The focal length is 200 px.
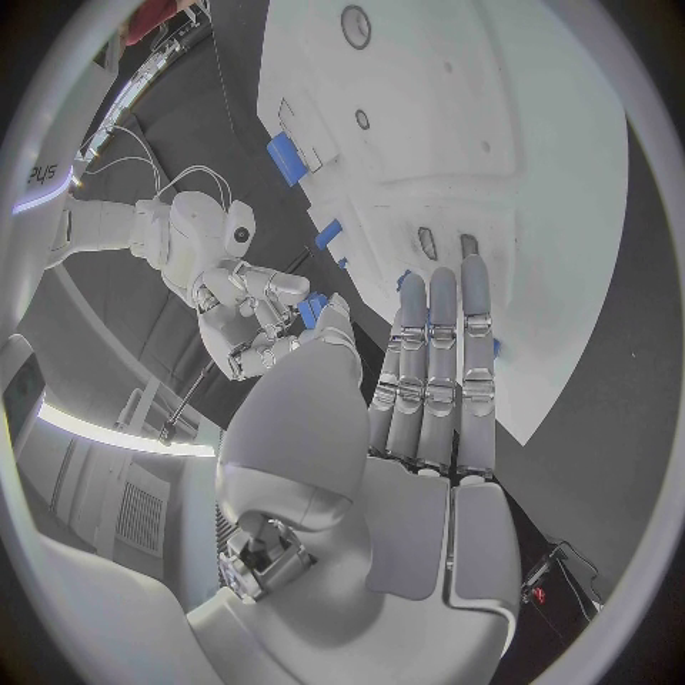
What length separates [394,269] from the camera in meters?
0.20

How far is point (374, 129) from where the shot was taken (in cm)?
9.6

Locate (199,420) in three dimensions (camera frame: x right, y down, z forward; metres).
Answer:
(-1.862, 0.787, 1.991)

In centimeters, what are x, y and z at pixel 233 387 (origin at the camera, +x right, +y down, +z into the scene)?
(-77.1, 24.3, 119.6)

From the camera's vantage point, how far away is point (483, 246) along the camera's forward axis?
88 millimetres

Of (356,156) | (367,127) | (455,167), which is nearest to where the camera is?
(455,167)

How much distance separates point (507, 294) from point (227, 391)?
1.46 meters

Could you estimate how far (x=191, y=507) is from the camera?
4.407ft

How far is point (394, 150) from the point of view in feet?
0.32

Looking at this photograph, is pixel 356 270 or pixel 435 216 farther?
pixel 356 270

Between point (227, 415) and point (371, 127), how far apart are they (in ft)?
5.09

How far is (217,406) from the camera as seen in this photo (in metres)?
1.19

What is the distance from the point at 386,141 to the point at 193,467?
257.2cm

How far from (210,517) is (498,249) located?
226.8cm

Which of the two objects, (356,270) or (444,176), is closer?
(444,176)

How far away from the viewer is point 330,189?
216 millimetres

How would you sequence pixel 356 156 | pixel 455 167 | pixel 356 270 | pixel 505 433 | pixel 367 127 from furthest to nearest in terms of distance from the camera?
pixel 356 270, pixel 505 433, pixel 356 156, pixel 367 127, pixel 455 167

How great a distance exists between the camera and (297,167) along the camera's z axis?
21.3cm

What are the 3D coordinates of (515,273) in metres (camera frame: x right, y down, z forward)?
(0.095, -0.031, 0.080)

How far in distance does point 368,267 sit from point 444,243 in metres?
0.16

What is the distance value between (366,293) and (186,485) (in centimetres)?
246.6

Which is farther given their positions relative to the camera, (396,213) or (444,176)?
(396,213)

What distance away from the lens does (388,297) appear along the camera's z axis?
0.879 feet
